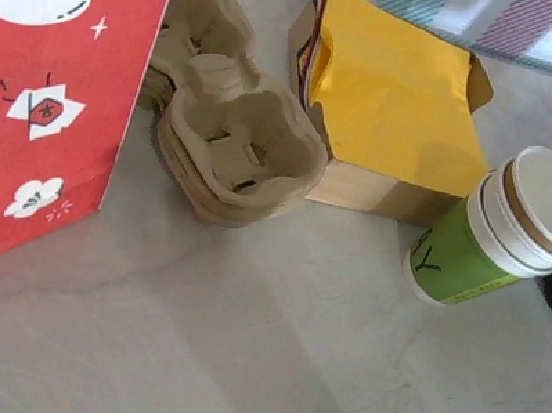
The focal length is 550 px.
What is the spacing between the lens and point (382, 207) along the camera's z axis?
490mm

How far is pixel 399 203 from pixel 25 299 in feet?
1.022

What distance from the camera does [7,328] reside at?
0.318 metres

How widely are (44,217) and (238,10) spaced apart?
8.78 inches

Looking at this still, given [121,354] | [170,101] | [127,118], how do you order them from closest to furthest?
[127,118] → [121,354] → [170,101]

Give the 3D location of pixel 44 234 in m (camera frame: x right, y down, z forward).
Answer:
(-0.153, 0.018, 0.356)

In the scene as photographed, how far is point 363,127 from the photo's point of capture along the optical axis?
1.627 feet

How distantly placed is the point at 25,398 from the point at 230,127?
0.782ft

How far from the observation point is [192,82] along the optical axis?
39.0 centimetres

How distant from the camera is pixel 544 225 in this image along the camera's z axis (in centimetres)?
36.1

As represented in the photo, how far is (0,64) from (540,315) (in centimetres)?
52.0

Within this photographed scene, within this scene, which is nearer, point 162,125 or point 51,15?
point 51,15

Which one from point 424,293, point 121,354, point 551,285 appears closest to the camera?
point 121,354

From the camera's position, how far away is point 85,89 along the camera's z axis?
0.257m

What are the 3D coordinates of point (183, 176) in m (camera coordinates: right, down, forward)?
(-0.063, -0.020, 0.373)

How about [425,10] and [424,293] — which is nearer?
[424,293]

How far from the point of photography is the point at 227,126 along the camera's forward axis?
42.4cm

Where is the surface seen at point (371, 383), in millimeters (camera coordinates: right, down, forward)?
(74, 137, 411)

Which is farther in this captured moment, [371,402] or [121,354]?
[371,402]

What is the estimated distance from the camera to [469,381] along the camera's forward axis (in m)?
0.455

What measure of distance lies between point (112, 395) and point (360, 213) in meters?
0.269

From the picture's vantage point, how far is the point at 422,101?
1.817ft

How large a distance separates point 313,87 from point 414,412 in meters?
0.287
